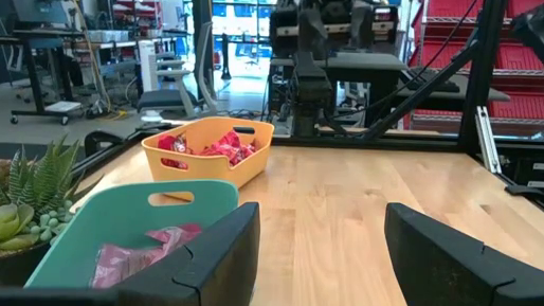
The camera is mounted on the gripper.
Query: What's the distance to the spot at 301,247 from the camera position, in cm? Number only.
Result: 40.7
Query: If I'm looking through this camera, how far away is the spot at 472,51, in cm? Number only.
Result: 69.5
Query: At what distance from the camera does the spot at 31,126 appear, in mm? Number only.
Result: 3592
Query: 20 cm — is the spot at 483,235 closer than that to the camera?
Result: nope
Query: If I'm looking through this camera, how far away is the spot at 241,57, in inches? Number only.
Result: 163.8
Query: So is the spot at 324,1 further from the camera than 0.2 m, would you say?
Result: yep
